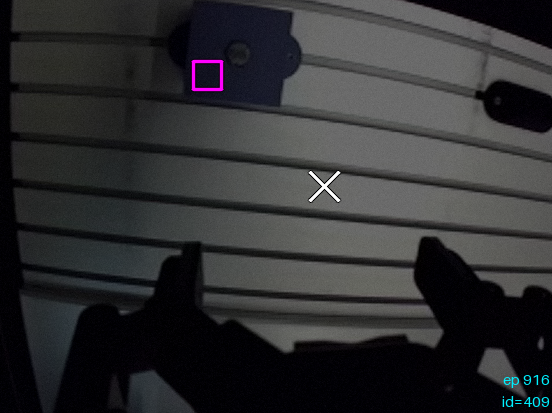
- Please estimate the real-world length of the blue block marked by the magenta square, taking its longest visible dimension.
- ~4.7 inches
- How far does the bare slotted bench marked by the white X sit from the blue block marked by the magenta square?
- ~6.9 inches
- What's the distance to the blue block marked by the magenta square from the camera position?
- ~12.7 inches
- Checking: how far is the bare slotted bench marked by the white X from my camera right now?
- ~17.0 inches
